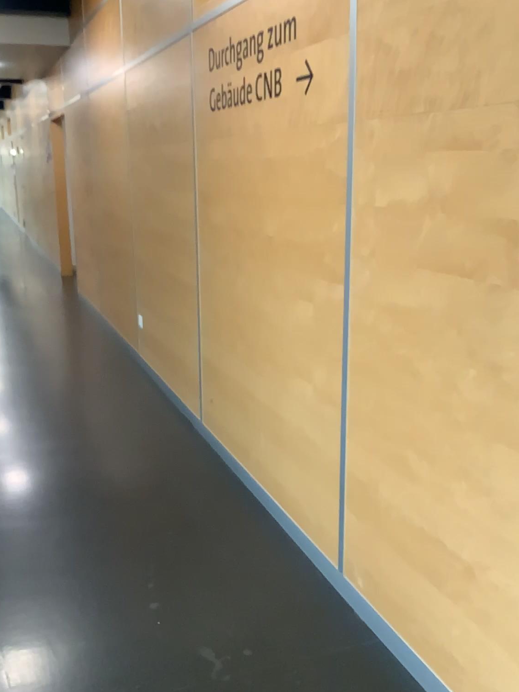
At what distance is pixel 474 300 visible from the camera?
1734 mm

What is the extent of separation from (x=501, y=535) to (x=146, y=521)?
5.65 ft

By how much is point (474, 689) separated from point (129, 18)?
172 inches

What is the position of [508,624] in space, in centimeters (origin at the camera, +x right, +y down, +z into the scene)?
(57, 64, 171)

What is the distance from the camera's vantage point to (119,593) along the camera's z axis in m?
2.53

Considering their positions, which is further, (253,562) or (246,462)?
(246,462)

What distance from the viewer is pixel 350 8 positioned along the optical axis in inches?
83.9

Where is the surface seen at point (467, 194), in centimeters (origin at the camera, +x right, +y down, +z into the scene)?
(48, -35, 172)

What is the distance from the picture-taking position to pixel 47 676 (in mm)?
2119

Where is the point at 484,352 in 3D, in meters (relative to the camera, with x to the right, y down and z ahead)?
(0.52, 0.01, 1.71)

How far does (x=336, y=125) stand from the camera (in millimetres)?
2264

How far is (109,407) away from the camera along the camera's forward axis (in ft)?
14.7

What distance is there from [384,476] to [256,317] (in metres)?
1.08

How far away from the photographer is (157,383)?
16.3 feet

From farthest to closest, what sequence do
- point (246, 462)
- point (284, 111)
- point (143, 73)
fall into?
1. point (143, 73)
2. point (246, 462)
3. point (284, 111)

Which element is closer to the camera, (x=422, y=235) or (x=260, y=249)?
(x=422, y=235)

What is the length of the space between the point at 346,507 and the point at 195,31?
2.36 meters

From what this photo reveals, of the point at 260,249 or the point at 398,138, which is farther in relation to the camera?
the point at 260,249

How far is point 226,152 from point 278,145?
578 mm

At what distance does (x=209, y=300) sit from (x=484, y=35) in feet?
7.40

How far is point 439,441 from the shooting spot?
1918 millimetres

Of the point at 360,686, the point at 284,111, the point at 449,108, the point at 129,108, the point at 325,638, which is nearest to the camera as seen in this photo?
the point at 449,108

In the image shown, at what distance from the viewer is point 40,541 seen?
2.88 m
